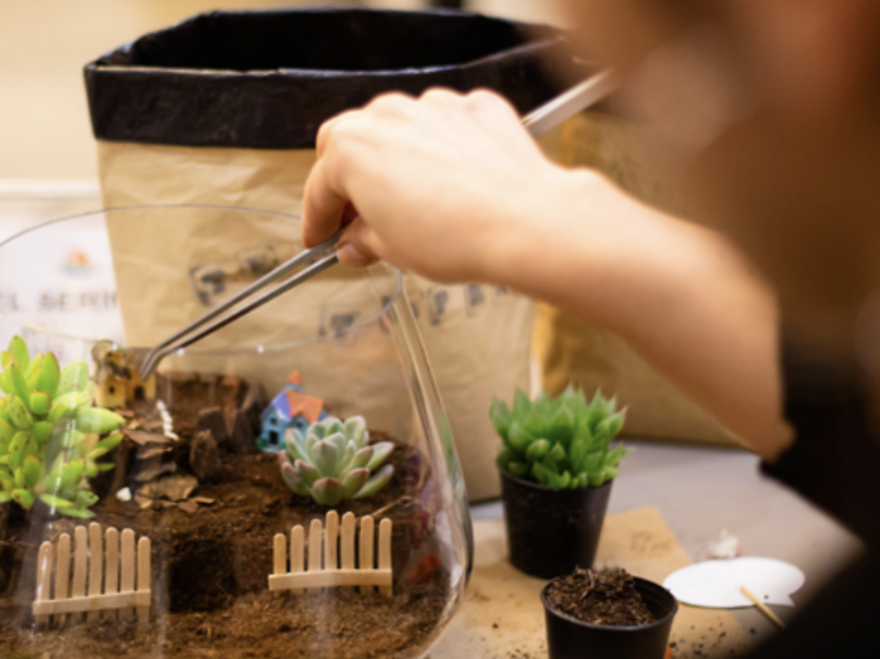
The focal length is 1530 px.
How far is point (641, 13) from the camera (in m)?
0.517
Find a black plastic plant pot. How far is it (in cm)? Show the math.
Pixel: (551, 525)
Endpoints: (505, 516), (599, 536)
Size in the image = sqrt((599 - 505)**2 + (536 - 516)**2) = 96 px
True size ~ 4.7 cm
Distance = focal length * true size / size in the image = 1530 * 4.7 / 96 = 74.9 cm
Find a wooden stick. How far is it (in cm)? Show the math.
Pixel: (127, 569)
Endpoints: (127, 529), (127, 617)
Size in the image = 617 - 529 = 88 px
True size ~ 3.5 cm
Distance = focal length * true size / size in the image = 1530 * 3.5 / 88 = 60.9 cm
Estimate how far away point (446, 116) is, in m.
0.608
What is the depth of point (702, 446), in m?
0.891
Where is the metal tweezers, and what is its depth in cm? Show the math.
Pixel: (328, 247)
Endpoints: (140, 365), (612, 78)
Size in the image = sqrt((612 - 140)**2 + (365 - 78)**2) = 552 px
True size ~ 24.7 cm
Distance = focal length * true size / size in the image = 1530 * 24.7 / 552 = 68.5 cm
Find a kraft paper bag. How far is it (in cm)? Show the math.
Pixel: (264, 161)
Endpoints: (135, 43), (529, 356)
Size in the image = sqrt((529 - 135)**2 + (356 - 43)**2) = 503 px
True size ~ 26.2 cm
Distance = focal length * true size / size in the image = 1530 * 26.2 / 503 = 79.7 cm
